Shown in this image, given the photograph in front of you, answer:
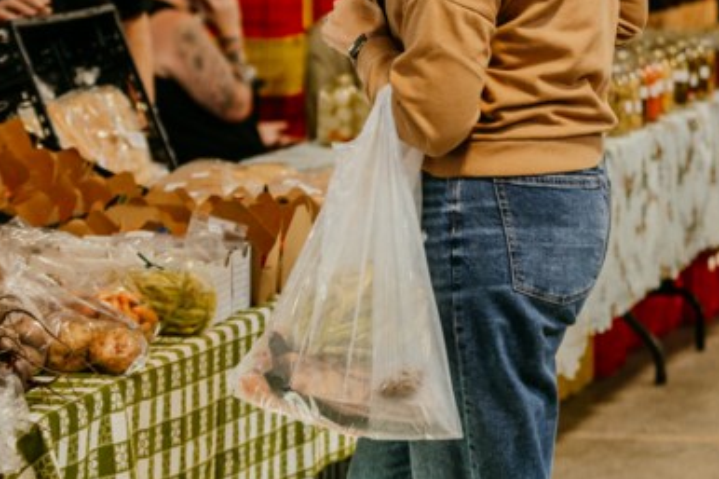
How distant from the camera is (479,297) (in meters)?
2.94

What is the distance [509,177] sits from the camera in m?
2.93

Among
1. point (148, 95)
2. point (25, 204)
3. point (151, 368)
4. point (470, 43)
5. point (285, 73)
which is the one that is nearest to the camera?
point (470, 43)

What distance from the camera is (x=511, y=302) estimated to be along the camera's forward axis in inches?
116

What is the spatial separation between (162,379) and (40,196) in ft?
2.54

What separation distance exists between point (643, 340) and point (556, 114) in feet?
12.6

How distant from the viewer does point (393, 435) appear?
2.96 metres

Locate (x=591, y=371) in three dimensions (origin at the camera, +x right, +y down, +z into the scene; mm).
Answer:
(617, 352, 6608)

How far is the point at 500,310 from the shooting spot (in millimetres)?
2949

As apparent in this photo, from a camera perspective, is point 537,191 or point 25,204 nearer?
point 537,191

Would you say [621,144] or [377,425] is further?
[621,144]

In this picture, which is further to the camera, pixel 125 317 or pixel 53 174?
pixel 53 174

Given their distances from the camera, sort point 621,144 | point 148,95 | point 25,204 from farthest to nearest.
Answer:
point 621,144
point 148,95
point 25,204

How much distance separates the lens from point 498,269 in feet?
9.64

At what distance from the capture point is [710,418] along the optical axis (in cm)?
621

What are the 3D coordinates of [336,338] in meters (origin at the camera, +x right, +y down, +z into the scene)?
(-0.03, 0.12, 3.01)

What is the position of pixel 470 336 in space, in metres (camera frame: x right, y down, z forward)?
(0.13, 0.12, 2.95)

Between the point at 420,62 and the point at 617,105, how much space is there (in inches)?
134

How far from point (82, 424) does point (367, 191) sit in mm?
485

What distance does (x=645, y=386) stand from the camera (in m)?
6.62

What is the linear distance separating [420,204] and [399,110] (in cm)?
14

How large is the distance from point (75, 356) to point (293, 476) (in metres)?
0.69

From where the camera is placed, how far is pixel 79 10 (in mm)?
4793
